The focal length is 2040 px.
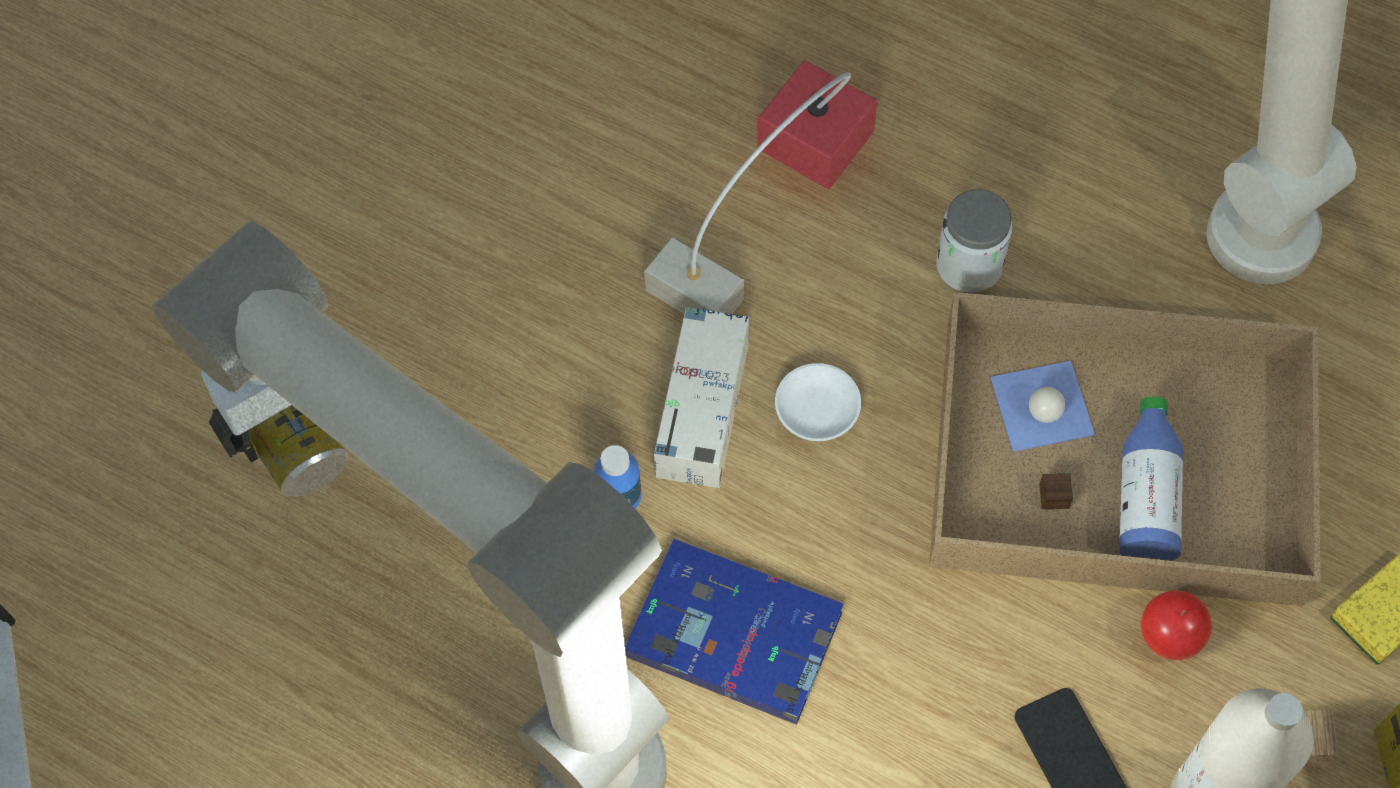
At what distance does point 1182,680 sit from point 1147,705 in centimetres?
4.8

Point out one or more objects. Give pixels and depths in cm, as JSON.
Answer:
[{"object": "block", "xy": [1056, 491], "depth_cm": 221.1}, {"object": "book", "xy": [734, 631], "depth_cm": 215.5}]

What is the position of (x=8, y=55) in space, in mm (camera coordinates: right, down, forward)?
(-857, -419, 2526)

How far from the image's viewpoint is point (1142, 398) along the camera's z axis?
2.291 metres

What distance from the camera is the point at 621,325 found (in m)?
2.347

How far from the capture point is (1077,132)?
96.37 inches

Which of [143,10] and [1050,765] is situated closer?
[1050,765]

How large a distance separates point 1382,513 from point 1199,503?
0.653 ft

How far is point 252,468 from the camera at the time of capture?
227.8cm

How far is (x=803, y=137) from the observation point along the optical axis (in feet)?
7.769

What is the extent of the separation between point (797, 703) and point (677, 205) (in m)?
0.633

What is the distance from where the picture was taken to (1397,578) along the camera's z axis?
216.4 centimetres

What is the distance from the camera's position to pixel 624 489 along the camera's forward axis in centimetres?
218.4

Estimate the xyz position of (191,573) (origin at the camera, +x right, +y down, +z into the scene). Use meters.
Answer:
(-0.555, 0.196, 2.225)

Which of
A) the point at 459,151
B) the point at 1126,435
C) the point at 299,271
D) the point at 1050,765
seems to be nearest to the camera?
the point at 299,271

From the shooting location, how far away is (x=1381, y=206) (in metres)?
2.395

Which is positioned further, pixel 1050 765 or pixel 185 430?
pixel 185 430

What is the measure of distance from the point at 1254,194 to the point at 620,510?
3.388 feet
